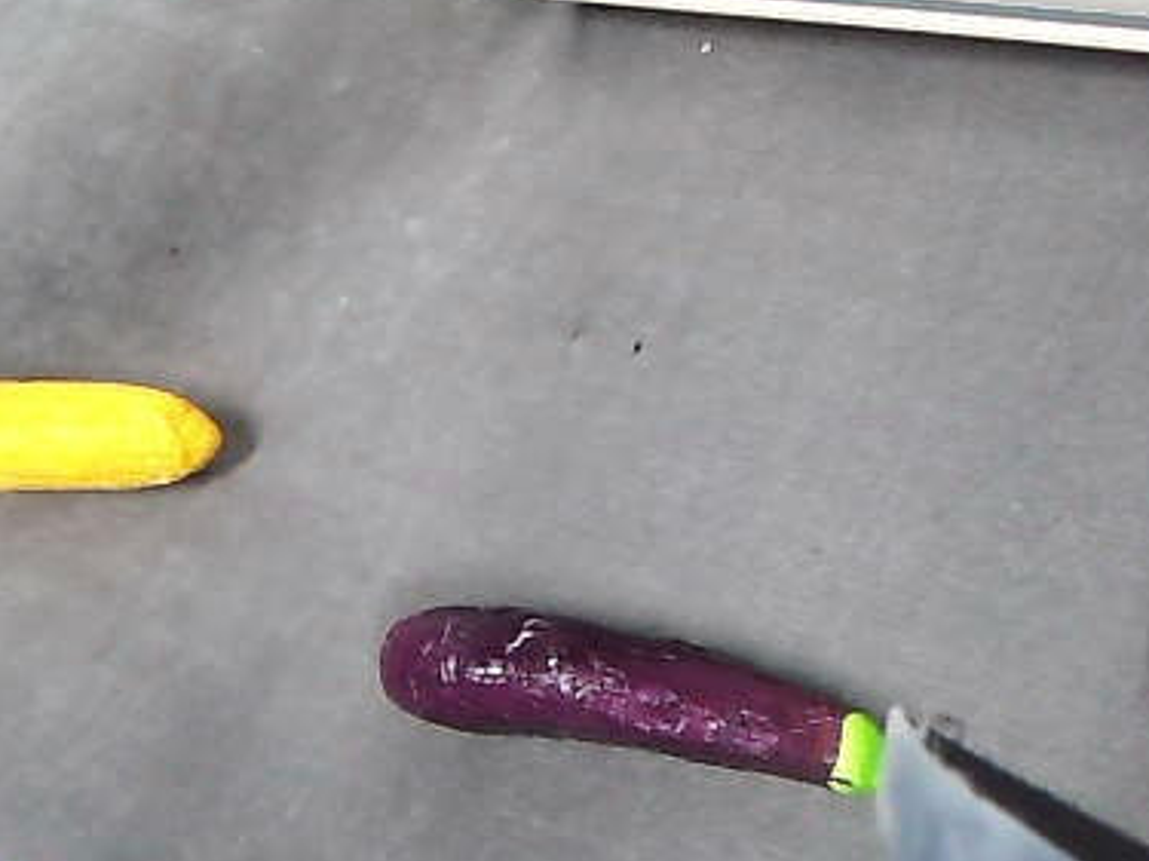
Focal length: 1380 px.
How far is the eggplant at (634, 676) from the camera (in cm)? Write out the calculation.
Actual size ~ 3.3 cm
Opposite edges: (624, 744), (641, 635)
Size in the image = sqrt((641 - 624)**2 + (744 - 635)**2) = 110 px
Distance from the camera = focal length * actual size / size in the image = 1380 * 3.3 / 110 = 41.4 cm
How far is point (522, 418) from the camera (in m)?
0.499
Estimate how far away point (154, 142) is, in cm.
62.8
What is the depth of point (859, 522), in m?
0.442
